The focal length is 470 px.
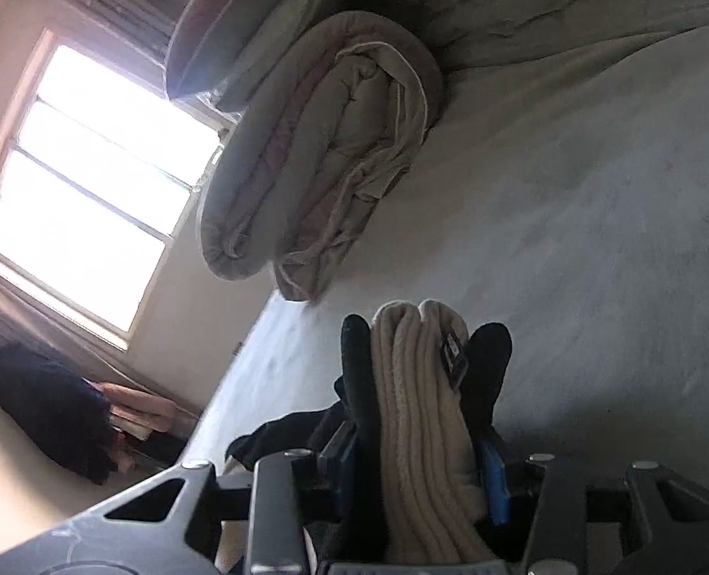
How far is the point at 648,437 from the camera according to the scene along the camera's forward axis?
0.133 metres

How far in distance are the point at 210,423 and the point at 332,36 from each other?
986 mm

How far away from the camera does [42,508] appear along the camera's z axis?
1.839 m

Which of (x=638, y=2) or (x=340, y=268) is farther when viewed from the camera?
(x=340, y=268)

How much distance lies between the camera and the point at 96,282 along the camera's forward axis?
239.2cm

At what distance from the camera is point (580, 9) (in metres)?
0.330

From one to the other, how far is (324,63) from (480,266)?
0.512 metres

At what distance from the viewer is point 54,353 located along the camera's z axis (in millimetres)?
2216

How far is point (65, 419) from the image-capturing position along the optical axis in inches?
81.33

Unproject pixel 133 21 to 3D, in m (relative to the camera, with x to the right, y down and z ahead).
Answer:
(-1.057, -1.233, 1.774)

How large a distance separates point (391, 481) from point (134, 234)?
100.81 inches

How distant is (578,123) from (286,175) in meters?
0.534

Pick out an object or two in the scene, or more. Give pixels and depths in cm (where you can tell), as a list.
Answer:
- bright window (89, 197)
- garment (422, 439): 11.5 cm

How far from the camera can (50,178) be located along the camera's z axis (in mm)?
2207

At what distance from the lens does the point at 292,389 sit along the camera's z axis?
23.53 inches

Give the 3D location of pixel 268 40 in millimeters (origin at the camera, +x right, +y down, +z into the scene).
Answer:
(-143, -384, 661)

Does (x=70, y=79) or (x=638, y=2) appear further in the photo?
(x=70, y=79)

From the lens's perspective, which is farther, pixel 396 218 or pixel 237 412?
pixel 237 412
